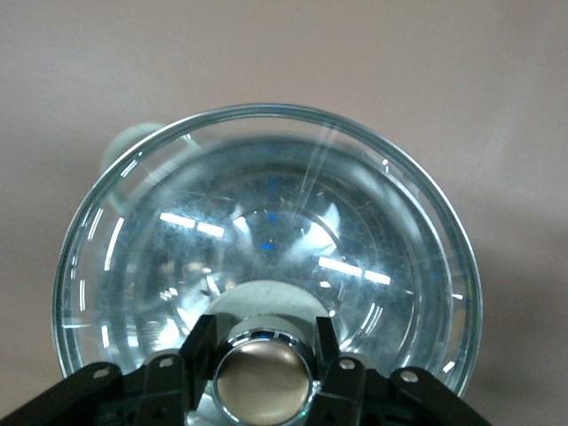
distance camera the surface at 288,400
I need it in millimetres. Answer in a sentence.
The z-distance from the camera to the surface at 288,400 is 152 mm.

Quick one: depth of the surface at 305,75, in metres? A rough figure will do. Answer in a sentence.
The depth of the surface at 305,75 is 0.34 m.

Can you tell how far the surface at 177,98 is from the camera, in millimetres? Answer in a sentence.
Looking through the camera, the surface at 177,98 is about 336 mm away.

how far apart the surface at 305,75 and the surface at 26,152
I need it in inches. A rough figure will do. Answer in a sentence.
The surface at 305,75 and the surface at 26,152 sit about 11 in from each other.

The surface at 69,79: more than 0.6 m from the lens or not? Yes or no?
no

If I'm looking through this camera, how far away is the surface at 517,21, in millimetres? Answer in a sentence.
From the viewpoint of this photo, the surface at 517,21 is 335 mm away.

